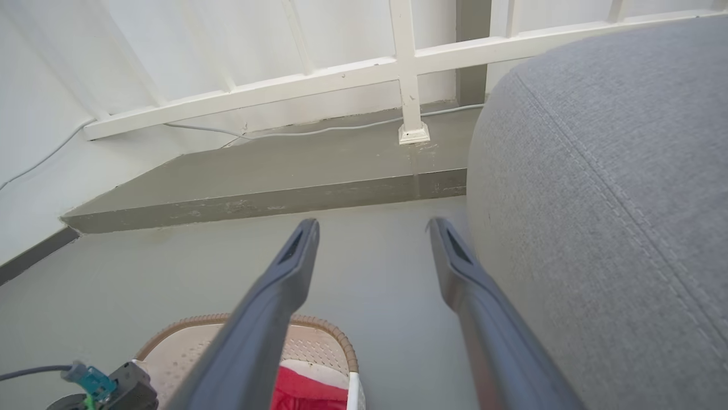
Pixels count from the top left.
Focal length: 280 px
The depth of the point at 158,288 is 58.5 cm.
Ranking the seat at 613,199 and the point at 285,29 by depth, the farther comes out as the point at 285,29.
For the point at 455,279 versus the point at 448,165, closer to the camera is the point at 455,279.
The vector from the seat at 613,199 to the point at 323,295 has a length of 43.5 cm.
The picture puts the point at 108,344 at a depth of 51.1 cm.
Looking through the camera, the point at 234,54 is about 77.4 cm away.
